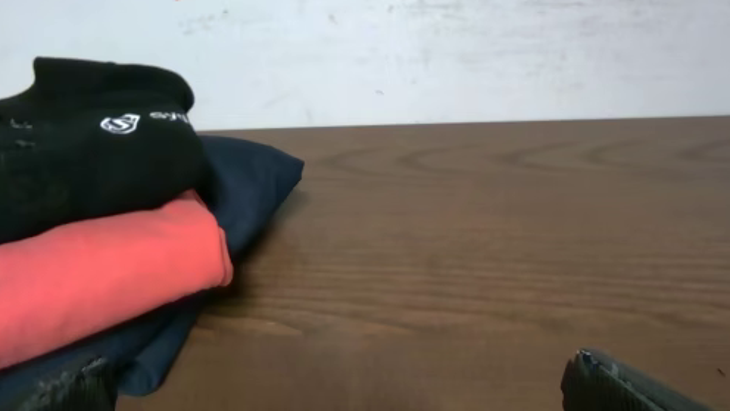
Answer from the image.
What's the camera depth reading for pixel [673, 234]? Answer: 41.2 cm
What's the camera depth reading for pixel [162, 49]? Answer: 57.5 cm
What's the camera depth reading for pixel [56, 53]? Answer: 57.7 cm
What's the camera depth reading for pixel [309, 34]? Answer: 56.5 cm
